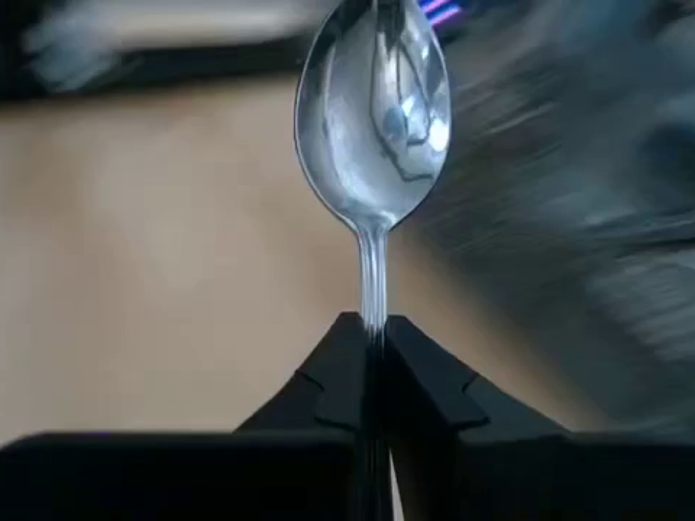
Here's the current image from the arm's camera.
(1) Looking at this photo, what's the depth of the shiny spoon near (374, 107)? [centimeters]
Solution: About 10.7 centimeters
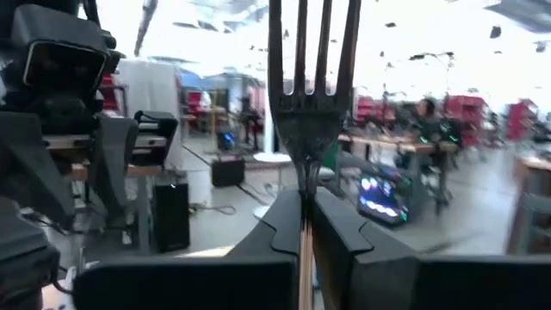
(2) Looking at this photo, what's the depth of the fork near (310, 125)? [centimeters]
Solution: About 9.5 centimeters
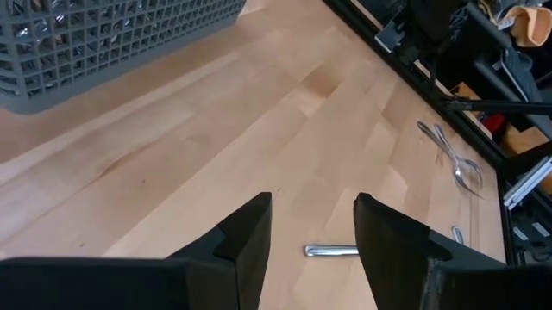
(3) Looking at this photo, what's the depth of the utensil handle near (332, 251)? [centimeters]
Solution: About 29.9 centimeters
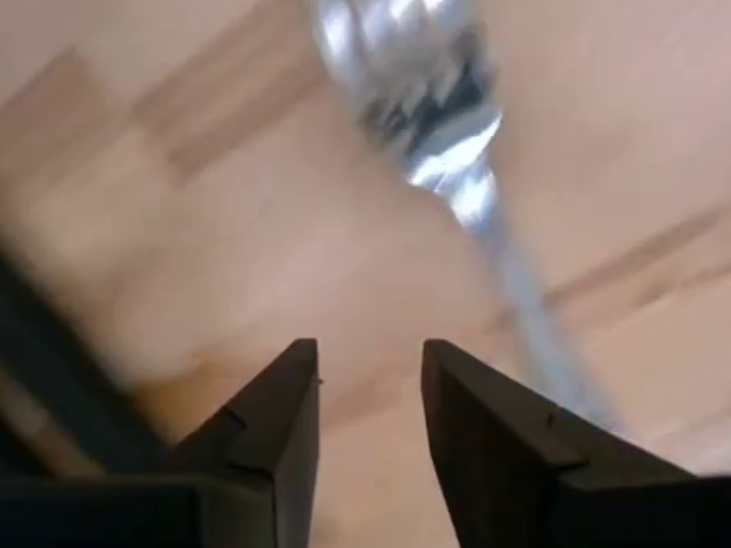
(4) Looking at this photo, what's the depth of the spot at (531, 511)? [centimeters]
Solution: About 6.5 centimeters
